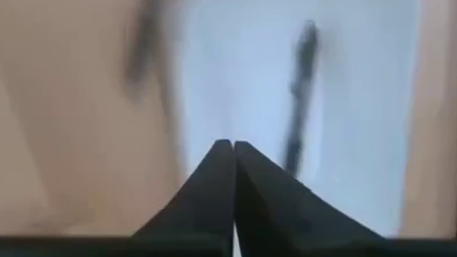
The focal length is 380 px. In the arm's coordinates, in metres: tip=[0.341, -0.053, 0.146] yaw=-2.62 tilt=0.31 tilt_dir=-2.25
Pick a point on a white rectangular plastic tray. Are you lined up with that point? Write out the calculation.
White rectangular plastic tray: pixel (375, 67)
Spot straight below the gripper: (147, 73)
Error right in the picture ≈ 0.192 m
Error up in the picture ≈ -0.005 m
Picture right, in the arm's axes = (cos(yaw), sin(yaw)) = (cos(-2.62), sin(-2.62)) = (-0.867, -0.498)
Picture up, in the arm's axes = (-sin(yaw), cos(yaw)) = (0.498, -0.867)
Move = error right × picture right + error up × picture up = 0.192 × (-0.867, -0.498) + (-0.005) × (0.498, -0.867) = (-0.169, -0.091) m
Target = tip + move = (0.341, -0.053) + (-0.169, -0.091) = (0.172, -0.144) m
Distance to move = √((-0.169)² + (-0.091)²) = 0.192 m
Lined up (within 0.02 m)? 0.192 ≥ 0.02, so no
